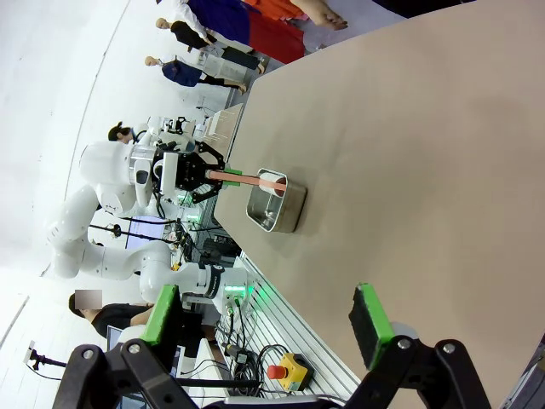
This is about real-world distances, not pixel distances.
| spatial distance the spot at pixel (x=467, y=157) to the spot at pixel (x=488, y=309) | 7.3 in |
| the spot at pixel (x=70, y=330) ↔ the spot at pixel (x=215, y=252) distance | 89.3 in |
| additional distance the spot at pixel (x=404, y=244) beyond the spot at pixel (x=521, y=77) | 5.3 in |
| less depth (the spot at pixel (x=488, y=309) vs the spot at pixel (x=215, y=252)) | the spot at pixel (x=488, y=309) |
